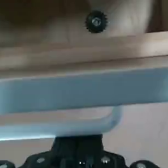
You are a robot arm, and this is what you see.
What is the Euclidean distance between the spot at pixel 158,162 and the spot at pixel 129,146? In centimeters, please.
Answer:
About 6.6 cm.
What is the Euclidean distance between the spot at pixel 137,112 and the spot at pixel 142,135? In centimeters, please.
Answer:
About 4.6 cm.
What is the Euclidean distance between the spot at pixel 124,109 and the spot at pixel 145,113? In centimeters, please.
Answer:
About 4.0 cm.
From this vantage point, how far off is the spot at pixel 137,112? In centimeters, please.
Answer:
I'd say 40.5 cm.
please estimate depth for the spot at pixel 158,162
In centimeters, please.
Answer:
Maybe 41.9 cm.
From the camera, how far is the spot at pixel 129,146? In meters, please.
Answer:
Roughly 0.420 m.
